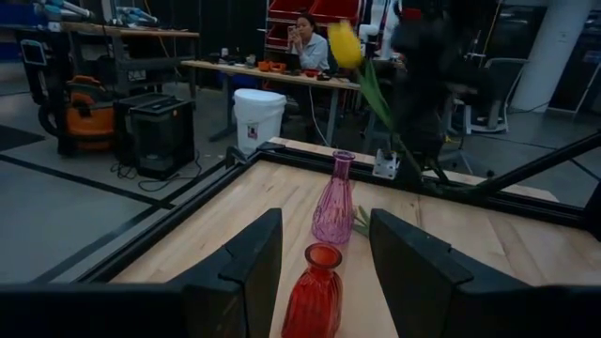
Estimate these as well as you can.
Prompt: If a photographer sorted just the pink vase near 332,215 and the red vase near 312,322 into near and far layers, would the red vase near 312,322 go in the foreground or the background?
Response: the foreground

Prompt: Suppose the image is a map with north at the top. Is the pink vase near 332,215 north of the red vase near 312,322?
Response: yes

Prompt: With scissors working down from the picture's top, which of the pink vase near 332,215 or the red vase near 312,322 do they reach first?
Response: the pink vase

